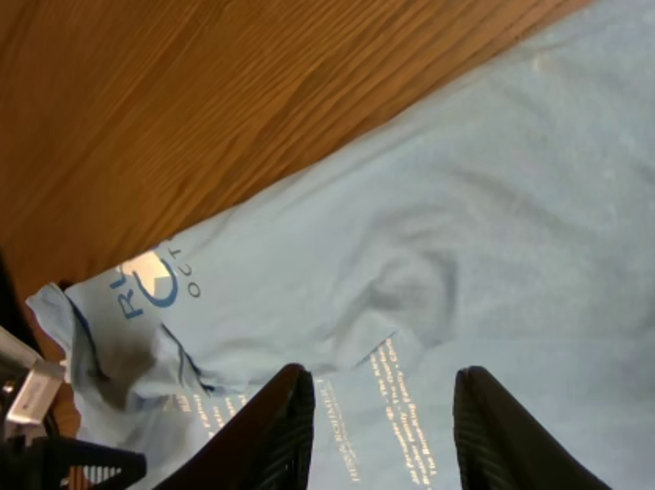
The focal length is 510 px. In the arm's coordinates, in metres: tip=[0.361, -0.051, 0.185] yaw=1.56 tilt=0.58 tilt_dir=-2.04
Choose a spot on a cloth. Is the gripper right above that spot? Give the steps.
Cloth: pixel (594, 233)
Spot straight below the gripper: (576, 214)
Error right in the image: about 0.009 m
Error up in the image: about -0.008 m
Image right, in the arm's axes = (cos(yaw), sin(yaw)) = (cos(1.56), sin(1.56)) = (0.011, 1.000)
Image up, in the arm's axes = (-sin(yaw), cos(yaw)) = (-1.000, 0.011)
Move = error right * image right + error up * image up = 0.009 * (0.011, 1.000) + (-0.008) * (-1.000, 0.011) = (0.008, 0.009) m
New position = tip + move = (0.361, -0.051) + (0.008, 0.009) = (0.369, -0.042) m
Distance to move = sqrt(0.008^2 + 0.009^2) = 0.012 m
Lined up (within 0.02 m)? 0.012 < 0.02, so yes
